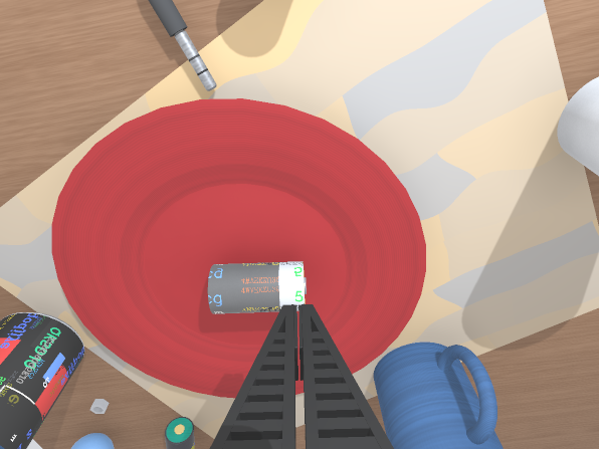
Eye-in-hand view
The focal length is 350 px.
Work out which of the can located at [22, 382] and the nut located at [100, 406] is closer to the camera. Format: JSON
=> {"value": "can"}
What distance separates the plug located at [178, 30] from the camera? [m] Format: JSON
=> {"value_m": 0.173}
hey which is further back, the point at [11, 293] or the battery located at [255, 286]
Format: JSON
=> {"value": "point at [11, 293]"}
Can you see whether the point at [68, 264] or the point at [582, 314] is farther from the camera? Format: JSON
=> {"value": "point at [582, 314]"}
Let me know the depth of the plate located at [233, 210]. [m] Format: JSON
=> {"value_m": 0.228}
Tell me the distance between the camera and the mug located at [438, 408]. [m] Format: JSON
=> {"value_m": 0.247}
